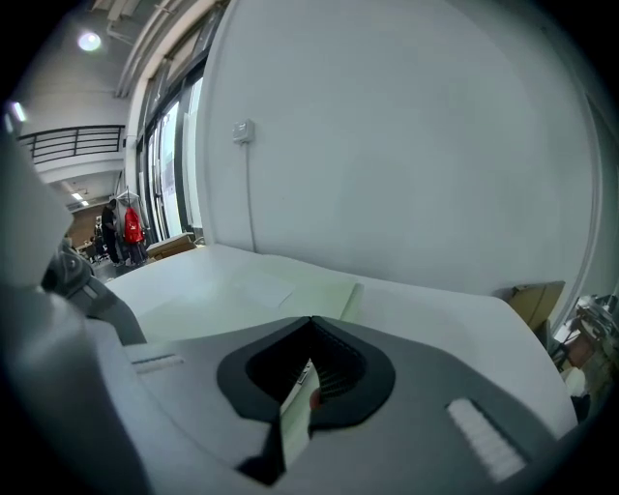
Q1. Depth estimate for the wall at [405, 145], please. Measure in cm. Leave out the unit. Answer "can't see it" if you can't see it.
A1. 32.7

